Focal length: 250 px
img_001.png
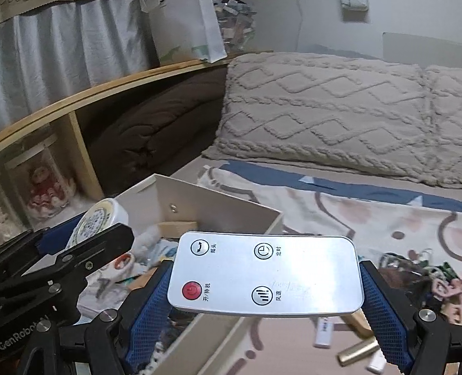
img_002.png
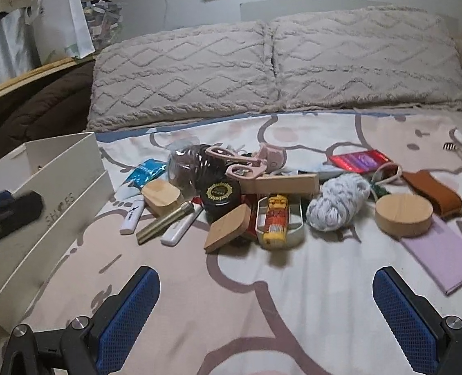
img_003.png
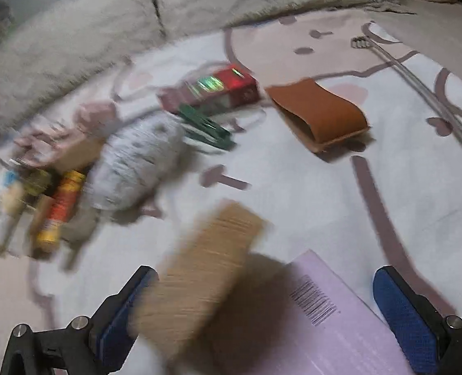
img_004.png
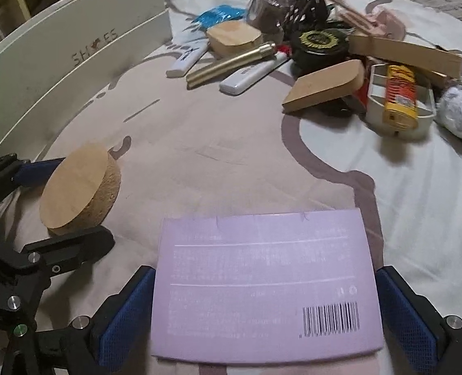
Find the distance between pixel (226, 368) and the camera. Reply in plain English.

8.1 centimetres or so.

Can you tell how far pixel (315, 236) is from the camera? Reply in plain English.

Estimated at 10.2 centimetres.

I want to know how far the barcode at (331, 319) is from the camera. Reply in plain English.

Close to 8.1 centimetres.

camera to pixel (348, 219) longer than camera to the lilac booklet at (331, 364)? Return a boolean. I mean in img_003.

true

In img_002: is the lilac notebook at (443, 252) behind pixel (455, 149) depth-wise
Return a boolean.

false

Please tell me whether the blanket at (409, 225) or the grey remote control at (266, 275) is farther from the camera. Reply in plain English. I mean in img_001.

the blanket

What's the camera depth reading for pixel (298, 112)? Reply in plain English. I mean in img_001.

Its depth is about 67.7 centimetres.

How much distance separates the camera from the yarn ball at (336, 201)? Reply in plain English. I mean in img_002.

The yarn ball at (336, 201) sits about 23.1 centimetres away.

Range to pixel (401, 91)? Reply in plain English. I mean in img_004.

I'd say 11.7 centimetres.

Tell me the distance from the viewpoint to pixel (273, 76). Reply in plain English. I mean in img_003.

Roughly 26.1 centimetres.

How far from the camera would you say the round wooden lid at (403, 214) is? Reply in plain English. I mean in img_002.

Somewhere near 21.1 centimetres.

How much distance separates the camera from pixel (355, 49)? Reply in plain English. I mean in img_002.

61.9 centimetres, roughly.

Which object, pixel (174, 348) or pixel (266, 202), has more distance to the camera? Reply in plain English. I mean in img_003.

pixel (266, 202)

